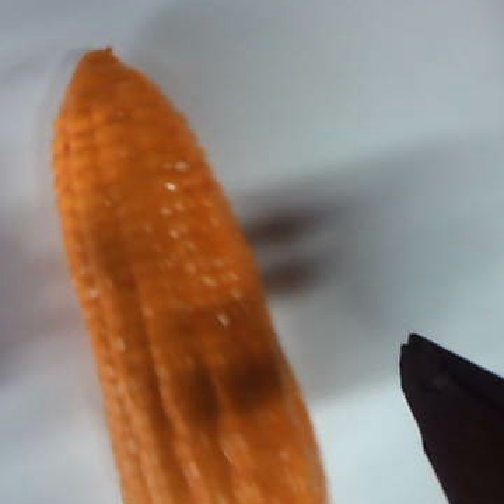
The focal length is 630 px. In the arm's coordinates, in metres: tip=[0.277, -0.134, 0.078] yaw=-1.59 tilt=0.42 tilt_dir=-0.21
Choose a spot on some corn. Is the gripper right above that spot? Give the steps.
Corn: at (165, 314)
Spot straight below the gripper: (189, 359)
Error right in the image ≈ -0.005 m
Error up in the image ≈ 0.010 m
Image right, in the arm's axes = (cos(yaw), sin(yaw)) = (cos(-1.59), sin(-1.59)) = (-0.019, -1.000)
Image up, in the arm's axes = (-sin(yaw), cos(yaw)) = (1.000, -0.019)
Move = error right × image right + error up × image up = -0.005 × (-0.019, -1.000) + 0.010 × (1.000, -0.019) = (0.010, 0.005) m
Goal = tip + move = (0.277, -0.134) + (0.010, 0.005) = (0.287, -0.129) m
Distance to move = √(0.010² + 0.005²) = 0.011 m
Lined up (within 0.02 m)? 0.011 < 0.02, so yes
